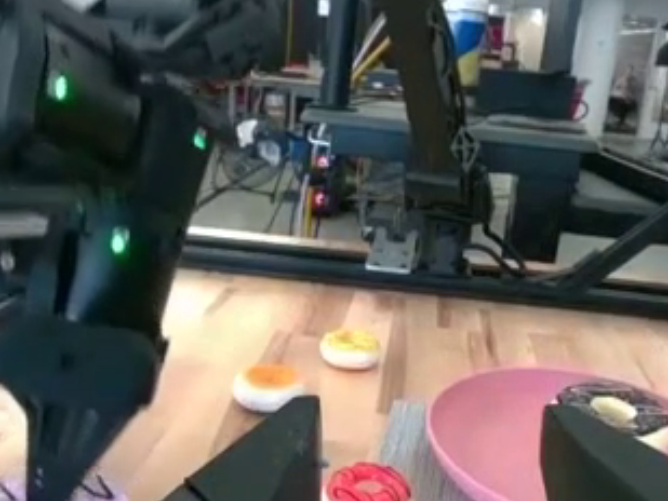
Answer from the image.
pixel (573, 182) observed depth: 40.2 inches
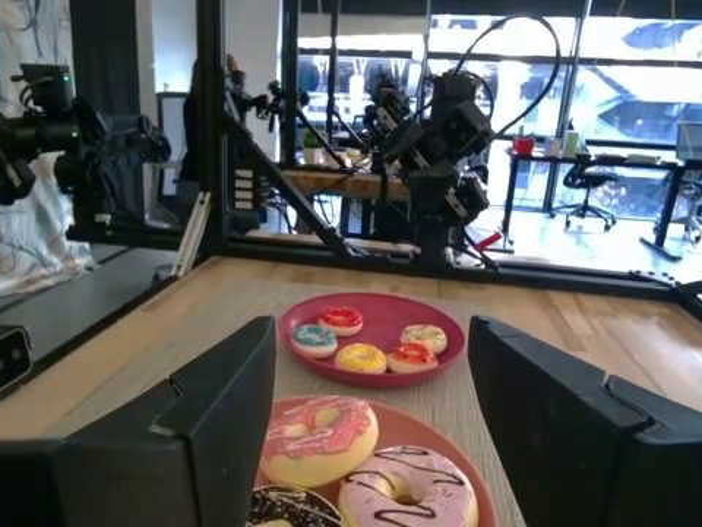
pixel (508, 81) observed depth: 161.7 inches
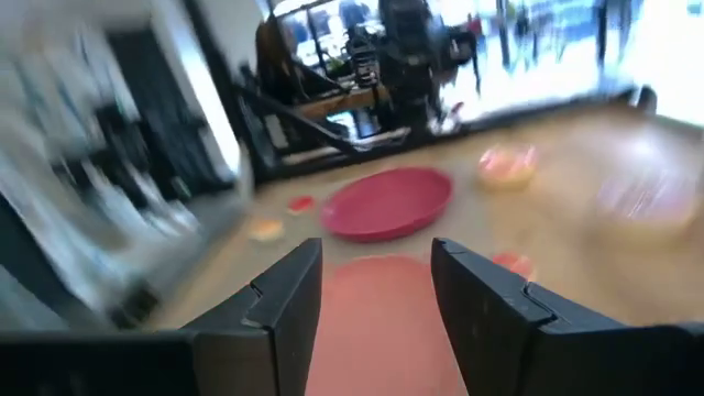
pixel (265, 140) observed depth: 30.8 inches
